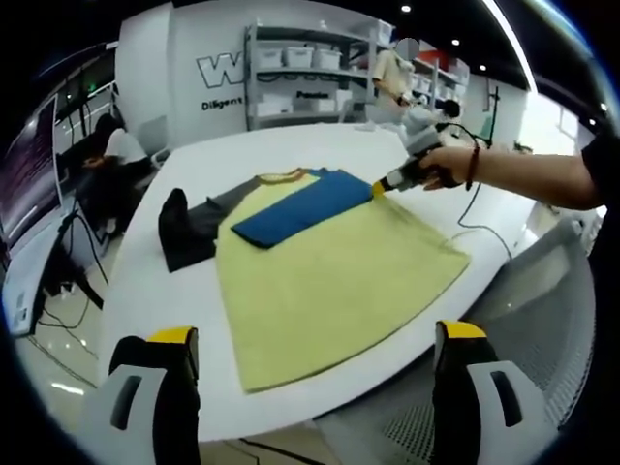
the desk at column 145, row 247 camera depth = 11.3 inches
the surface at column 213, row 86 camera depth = 72.5 inches
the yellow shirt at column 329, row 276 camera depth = 10.2 inches
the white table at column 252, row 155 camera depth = 25.4 inches
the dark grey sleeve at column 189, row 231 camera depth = 11.3 inches
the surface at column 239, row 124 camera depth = 90.2 inches
